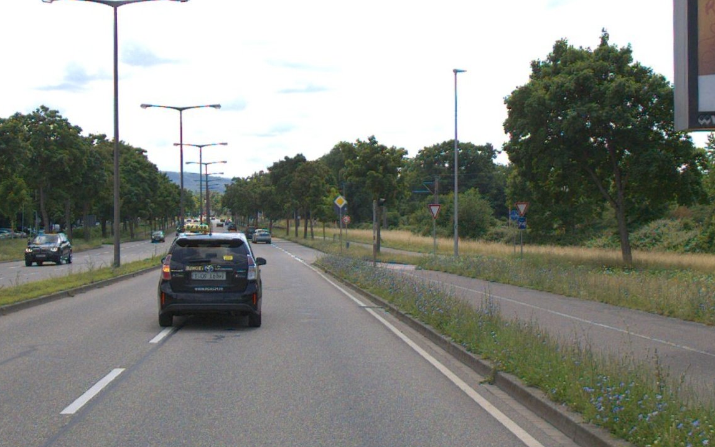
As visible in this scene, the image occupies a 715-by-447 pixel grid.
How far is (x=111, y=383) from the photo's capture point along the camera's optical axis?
1038 centimetres

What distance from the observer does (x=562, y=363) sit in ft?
31.5

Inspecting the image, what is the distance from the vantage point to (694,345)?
41.4 feet

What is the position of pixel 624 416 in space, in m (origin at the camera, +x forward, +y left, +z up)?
(7.31, -1.92, -1.33)

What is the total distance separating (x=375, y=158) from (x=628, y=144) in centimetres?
2423

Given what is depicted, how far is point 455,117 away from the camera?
45546mm

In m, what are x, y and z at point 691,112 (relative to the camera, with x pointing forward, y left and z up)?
(12.98, -4.24, 1.34)

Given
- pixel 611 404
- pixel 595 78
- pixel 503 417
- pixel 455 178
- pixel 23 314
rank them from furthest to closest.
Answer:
pixel 595 78 → pixel 455 178 → pixel 23 314 → pixel 503 417 → pixel 611 404

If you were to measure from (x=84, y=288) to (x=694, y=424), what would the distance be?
2233cm

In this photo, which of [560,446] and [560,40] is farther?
[560,40]

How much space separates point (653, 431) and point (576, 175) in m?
44.3

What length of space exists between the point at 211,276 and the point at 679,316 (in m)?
7.57

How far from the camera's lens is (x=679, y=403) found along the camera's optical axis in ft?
22.8

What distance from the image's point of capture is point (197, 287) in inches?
613

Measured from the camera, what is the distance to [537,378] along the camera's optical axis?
9.83 metres

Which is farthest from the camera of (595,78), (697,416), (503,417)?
(595,78)

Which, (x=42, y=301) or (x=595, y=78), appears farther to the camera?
(x=595, y=78)

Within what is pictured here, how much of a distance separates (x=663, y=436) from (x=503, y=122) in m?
45.4

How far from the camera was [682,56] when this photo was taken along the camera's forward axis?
13270 millimetres

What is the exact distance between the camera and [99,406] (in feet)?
29.4

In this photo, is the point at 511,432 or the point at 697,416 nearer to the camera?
the point at 697,416

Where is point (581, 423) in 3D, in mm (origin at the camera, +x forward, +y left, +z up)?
(8009, -1766, -1508)

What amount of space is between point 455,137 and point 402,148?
92.6ft
